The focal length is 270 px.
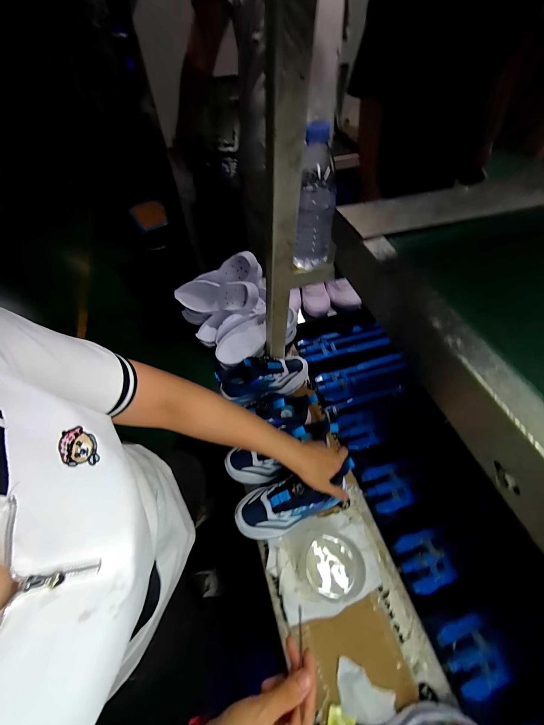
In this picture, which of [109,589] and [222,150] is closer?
[109,589]

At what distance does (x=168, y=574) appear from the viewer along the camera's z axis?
0.33 metres

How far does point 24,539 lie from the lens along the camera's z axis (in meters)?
0.16

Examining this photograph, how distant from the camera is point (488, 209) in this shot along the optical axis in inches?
18.36

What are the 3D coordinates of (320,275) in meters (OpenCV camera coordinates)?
(0.091, -0.164, 0.526)

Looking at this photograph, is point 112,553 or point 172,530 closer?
point 112,553

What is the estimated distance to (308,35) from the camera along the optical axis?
292 mm

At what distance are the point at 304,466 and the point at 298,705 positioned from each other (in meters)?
0.24

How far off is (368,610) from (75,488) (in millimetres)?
538

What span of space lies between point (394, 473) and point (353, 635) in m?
0.31

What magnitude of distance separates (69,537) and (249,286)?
0.64m

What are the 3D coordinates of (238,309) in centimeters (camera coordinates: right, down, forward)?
(-9.5, -14.6, 75.6)

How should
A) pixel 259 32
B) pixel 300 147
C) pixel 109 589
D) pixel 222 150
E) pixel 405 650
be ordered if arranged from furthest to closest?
pixel 222 150, pixel 259 32, pixel 405 650, pixel 300 147, pixel 109 589

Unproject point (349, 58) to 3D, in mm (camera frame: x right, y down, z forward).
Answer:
(375, -1493, 1416)

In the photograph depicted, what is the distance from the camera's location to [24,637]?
143 mm

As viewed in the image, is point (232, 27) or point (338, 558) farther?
point (232, 27)

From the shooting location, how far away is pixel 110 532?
20.0 cm

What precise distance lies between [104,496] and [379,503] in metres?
0.57

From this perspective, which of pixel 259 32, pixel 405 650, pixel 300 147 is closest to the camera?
pixel 300 147

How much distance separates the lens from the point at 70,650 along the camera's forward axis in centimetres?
15.4

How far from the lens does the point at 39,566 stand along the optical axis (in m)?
0.16

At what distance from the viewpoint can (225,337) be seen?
0.72 meters

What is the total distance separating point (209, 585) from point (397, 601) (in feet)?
2.62
